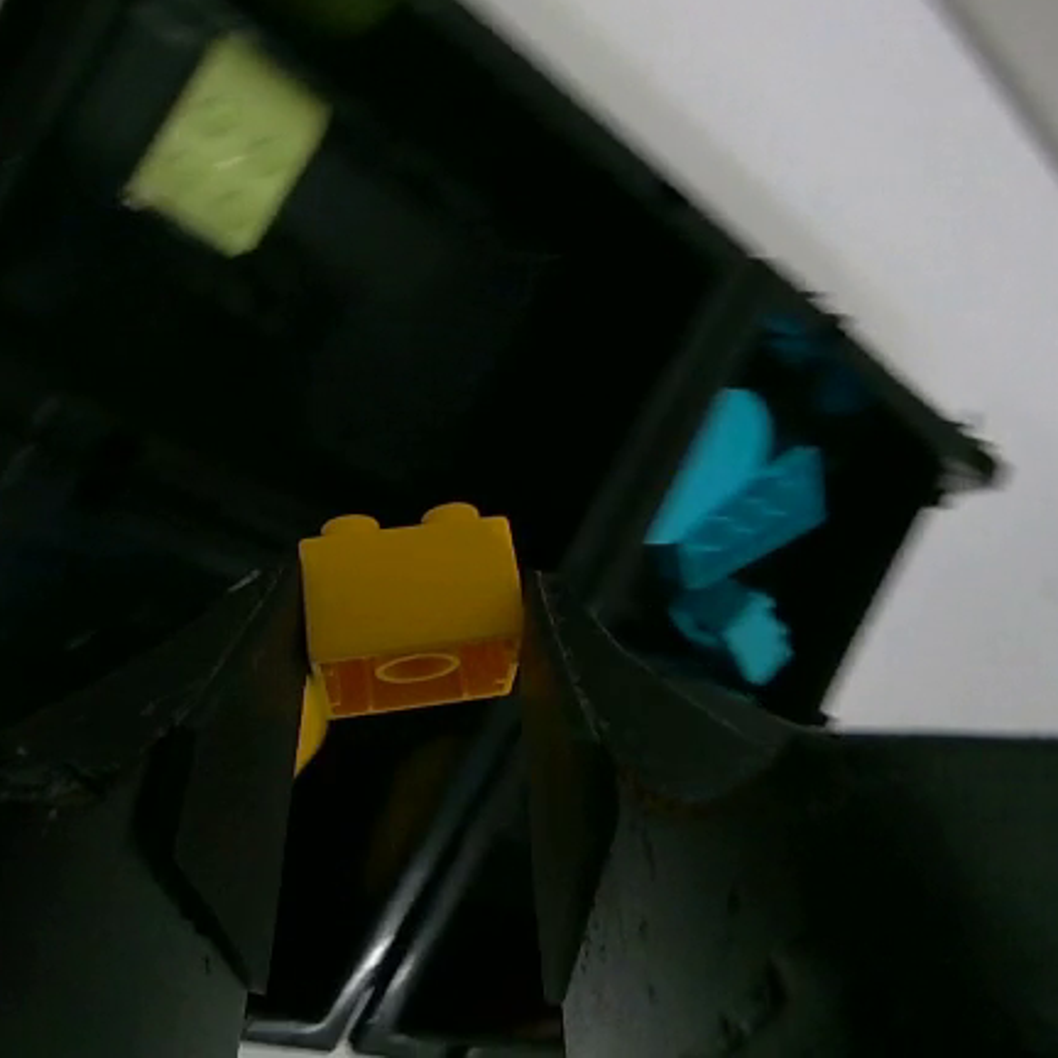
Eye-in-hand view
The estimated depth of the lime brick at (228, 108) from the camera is 24cm.
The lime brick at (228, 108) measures 3cm across.
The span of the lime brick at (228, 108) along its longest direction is 5cm.
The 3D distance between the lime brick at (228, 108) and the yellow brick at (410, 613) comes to 16cm.
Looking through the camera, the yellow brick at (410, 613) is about 14cm away.
